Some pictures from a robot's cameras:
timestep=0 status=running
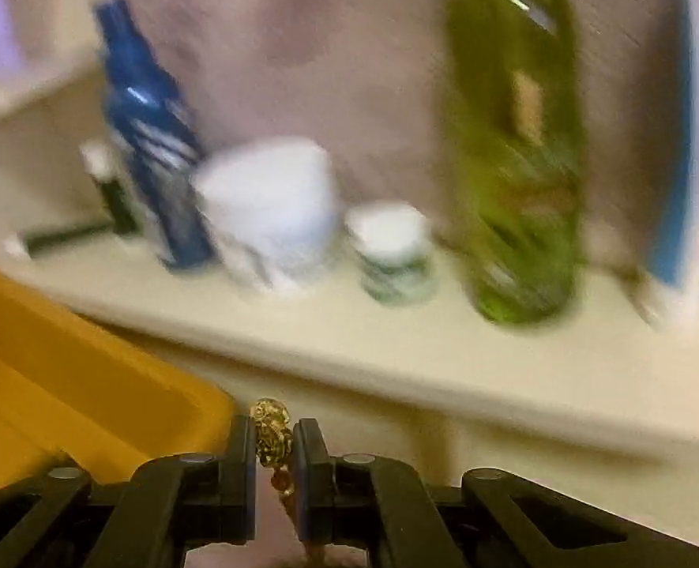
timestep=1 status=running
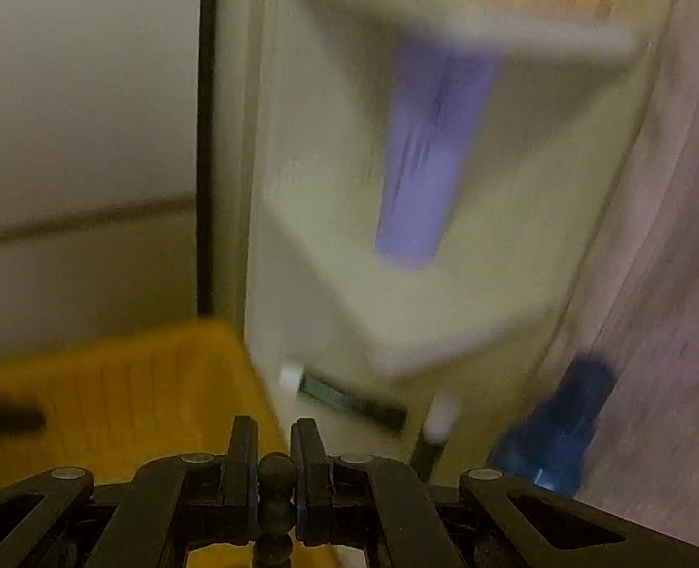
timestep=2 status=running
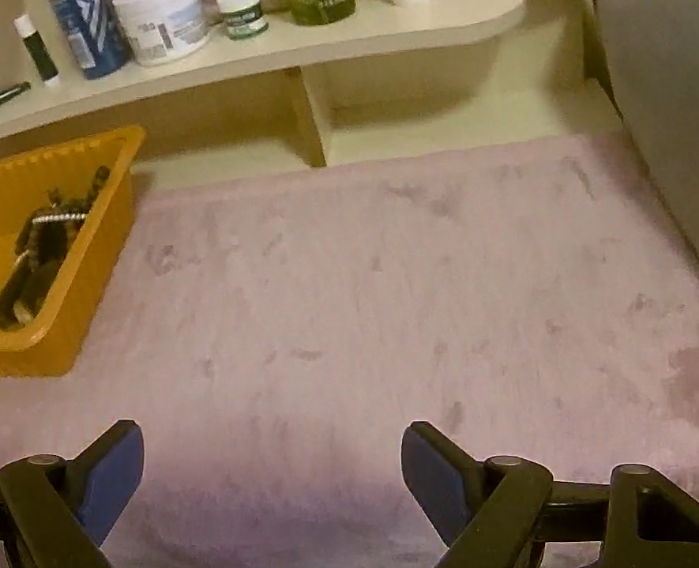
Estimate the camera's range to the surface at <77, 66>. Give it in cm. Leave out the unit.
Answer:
45.4
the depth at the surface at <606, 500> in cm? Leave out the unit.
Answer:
8.3
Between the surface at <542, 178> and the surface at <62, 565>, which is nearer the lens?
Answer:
surface at <62, 565>
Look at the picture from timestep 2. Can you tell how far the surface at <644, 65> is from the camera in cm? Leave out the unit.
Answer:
32.9
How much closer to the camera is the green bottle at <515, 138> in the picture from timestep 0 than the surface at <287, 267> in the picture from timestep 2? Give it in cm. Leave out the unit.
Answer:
18.0
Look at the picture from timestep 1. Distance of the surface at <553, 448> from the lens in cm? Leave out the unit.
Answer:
20.7
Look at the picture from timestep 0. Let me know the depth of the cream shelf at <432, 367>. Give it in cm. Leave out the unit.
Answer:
22.6
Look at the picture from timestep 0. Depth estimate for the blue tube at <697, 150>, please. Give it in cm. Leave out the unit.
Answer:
16.7
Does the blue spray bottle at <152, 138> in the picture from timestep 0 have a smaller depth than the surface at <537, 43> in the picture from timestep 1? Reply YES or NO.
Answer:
NO
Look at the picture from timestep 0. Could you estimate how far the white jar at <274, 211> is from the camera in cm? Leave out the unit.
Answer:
25.7
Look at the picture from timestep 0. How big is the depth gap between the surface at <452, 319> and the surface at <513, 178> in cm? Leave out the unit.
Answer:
4.9
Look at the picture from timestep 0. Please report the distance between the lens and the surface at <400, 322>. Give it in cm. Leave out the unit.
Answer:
25.3
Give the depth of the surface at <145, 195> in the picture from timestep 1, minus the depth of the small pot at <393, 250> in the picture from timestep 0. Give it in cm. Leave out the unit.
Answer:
25.4
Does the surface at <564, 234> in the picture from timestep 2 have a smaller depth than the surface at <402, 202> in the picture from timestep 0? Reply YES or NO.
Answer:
NO
